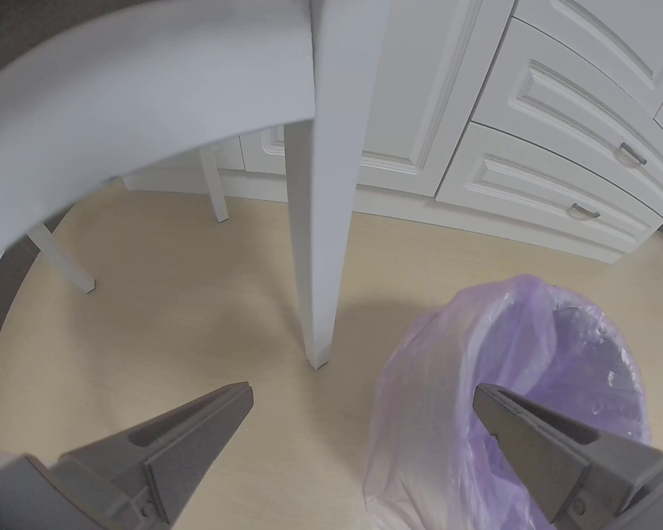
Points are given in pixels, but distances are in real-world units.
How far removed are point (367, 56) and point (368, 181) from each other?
1.396 ft

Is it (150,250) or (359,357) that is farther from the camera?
(150,250)

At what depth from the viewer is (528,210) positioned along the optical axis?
44.9cm

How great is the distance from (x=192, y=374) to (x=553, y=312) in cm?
46.4

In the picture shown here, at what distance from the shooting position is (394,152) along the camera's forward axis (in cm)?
41.4

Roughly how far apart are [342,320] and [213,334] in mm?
214

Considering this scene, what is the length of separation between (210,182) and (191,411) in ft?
1.507

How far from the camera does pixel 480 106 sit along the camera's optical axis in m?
0.309

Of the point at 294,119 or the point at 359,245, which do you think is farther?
the point at 359,245

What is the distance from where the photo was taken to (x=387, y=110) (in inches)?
13.90

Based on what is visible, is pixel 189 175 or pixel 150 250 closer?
pixel 150 250

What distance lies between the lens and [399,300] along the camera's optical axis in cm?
43.2

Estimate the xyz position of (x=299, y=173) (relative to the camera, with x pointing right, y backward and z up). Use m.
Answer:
(-0.014, -0.099, 0.038)

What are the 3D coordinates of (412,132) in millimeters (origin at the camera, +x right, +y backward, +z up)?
(135, -375, 230)

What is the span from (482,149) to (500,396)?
0.452 metres

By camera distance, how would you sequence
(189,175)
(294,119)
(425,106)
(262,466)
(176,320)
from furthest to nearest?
(189,175) → (176,320) → (425,106) → (262,466) → (294,119)

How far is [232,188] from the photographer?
541mm

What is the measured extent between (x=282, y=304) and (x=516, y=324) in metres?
0.343

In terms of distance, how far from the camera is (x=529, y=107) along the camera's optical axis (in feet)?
0.929

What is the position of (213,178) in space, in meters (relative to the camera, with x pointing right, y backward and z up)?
(-0.226, -0.434, 0.163)

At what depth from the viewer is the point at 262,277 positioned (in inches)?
17.45

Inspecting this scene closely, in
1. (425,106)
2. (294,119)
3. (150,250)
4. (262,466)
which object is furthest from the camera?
(150,250)

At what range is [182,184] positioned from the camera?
1.785 feet
